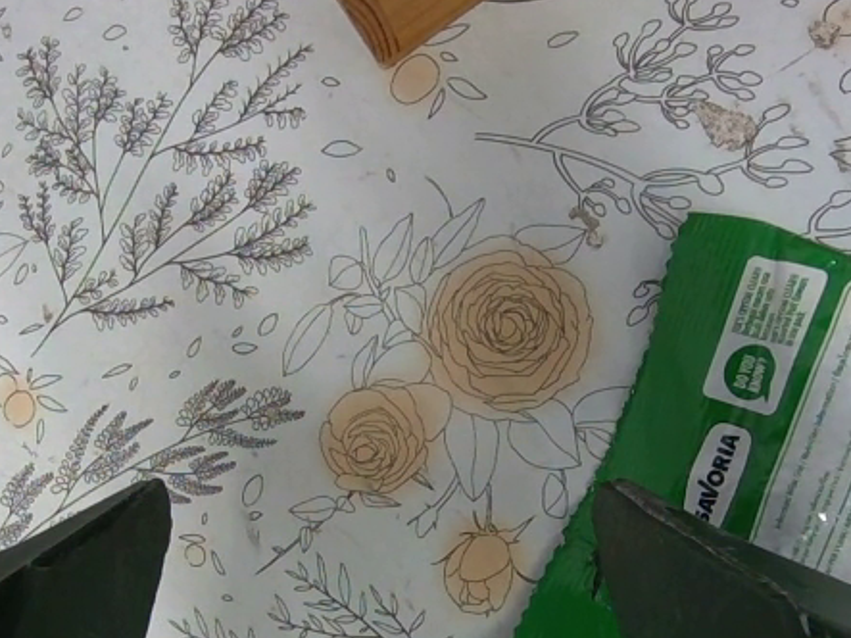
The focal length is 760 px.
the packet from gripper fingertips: 8 cm
